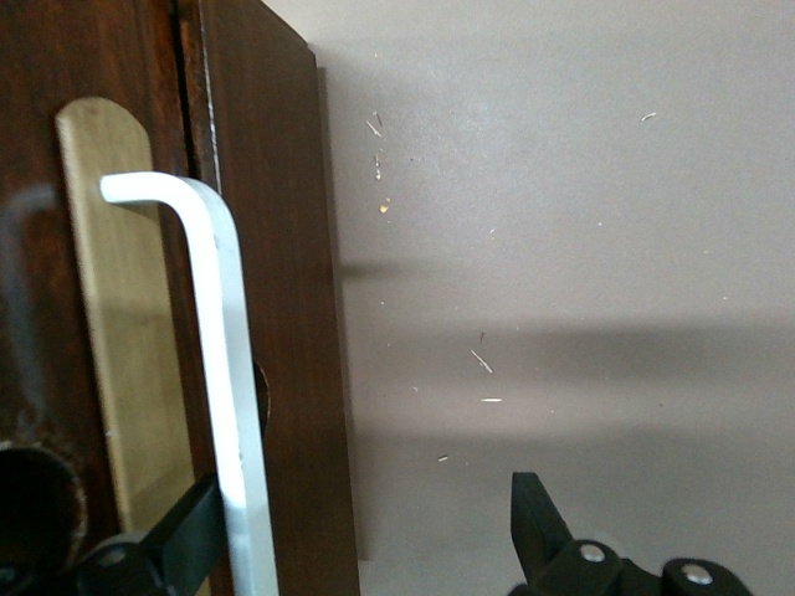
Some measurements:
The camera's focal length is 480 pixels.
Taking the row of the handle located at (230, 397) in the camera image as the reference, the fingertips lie below it.
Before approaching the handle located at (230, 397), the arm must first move 0.035 m to the left and 0.040 m up.
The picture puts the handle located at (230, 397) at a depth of 0.127 m.
